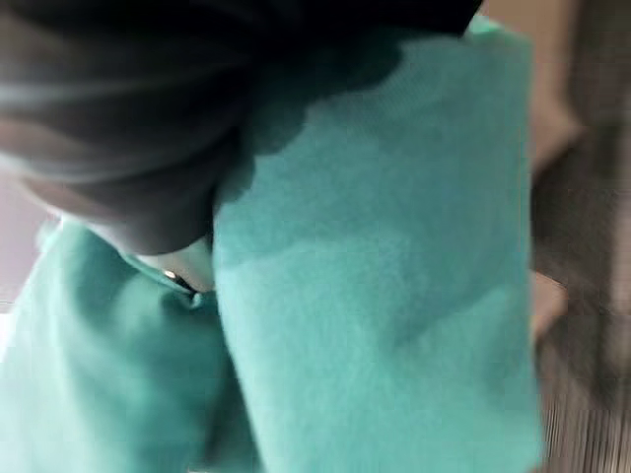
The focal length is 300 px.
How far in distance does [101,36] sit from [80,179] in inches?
1.83

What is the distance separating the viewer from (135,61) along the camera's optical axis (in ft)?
0.238

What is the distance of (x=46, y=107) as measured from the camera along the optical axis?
0.189 ft

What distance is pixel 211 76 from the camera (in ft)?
0.294

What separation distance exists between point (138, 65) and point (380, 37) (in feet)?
0.226

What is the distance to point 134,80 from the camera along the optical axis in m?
0.077

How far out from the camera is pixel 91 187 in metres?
0.093

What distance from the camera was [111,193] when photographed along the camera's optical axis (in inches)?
4.02

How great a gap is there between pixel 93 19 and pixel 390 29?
79 mm

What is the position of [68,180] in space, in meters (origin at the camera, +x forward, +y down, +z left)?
(0.076, -0.017, 0.061)

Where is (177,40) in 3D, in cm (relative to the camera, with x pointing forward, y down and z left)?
(7.1, -5.0, 3.1)

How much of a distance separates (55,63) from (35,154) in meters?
0.025

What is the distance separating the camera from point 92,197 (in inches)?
3.70

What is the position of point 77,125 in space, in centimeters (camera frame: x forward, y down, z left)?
(6.3, -2.6, 4.9)

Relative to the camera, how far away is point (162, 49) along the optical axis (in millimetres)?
73

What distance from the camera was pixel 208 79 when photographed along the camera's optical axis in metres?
0.090

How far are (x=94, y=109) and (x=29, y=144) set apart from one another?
0.015 meters

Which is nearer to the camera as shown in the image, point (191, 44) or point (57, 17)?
point (57, 17)

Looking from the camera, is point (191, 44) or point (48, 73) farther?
point (191, 44)
